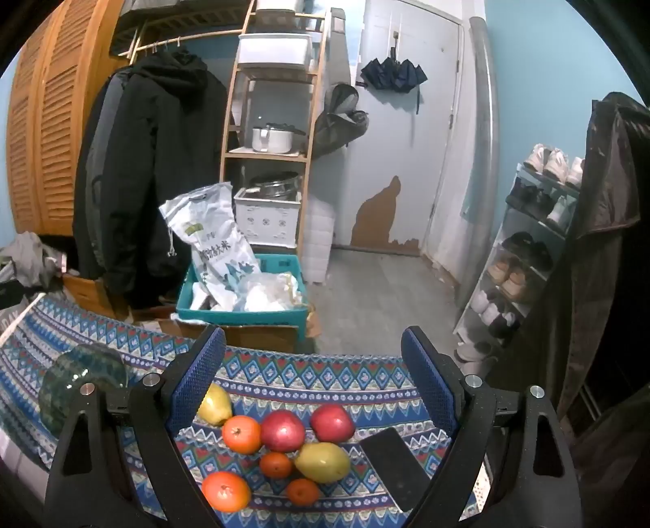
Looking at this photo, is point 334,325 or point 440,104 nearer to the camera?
point 334,325

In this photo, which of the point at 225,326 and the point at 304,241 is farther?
the point at 304,241

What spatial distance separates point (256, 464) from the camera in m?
0.285

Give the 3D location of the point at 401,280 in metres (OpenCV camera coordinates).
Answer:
(0.557, 0.112, 1.524)

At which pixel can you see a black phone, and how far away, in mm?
[396,467], 283 mm

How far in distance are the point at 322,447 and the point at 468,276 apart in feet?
4.356

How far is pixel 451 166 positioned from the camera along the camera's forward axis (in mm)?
1475

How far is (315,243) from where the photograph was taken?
1.259 m

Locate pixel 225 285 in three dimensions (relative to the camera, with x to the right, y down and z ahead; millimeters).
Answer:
(-247, 63, 669)

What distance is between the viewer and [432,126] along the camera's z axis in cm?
138.6

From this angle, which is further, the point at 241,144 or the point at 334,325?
the point at 334,325

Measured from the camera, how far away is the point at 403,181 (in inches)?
62.40

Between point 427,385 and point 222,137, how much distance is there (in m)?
0.948

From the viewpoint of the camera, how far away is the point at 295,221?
0.824 metres

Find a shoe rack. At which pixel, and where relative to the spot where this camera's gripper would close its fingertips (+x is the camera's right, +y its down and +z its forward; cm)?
(528, 244), offset (88.4, -11.3, 62.2)

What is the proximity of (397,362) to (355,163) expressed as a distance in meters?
1.350

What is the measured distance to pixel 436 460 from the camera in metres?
0.286

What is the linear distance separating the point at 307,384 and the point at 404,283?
1221mm

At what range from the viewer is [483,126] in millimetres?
1062
